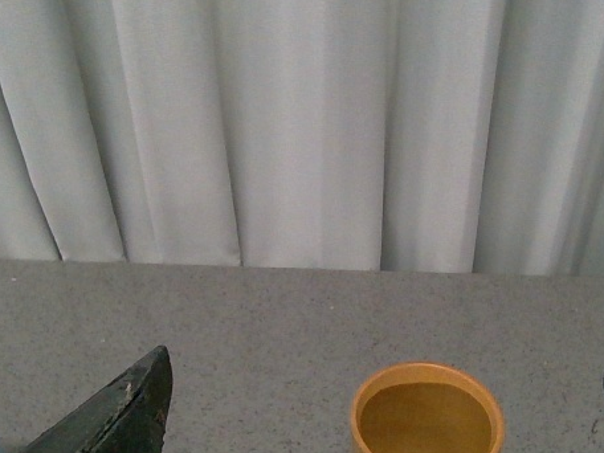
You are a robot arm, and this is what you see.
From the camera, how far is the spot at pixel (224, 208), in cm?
61.7 cm

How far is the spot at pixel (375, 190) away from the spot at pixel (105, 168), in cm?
31.4 cm

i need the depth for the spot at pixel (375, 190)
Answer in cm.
59.6 cm

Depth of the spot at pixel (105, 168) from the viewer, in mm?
627 mm

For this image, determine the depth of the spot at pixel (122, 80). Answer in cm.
56.8 cm

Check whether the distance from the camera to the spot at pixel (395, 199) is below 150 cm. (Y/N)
Y

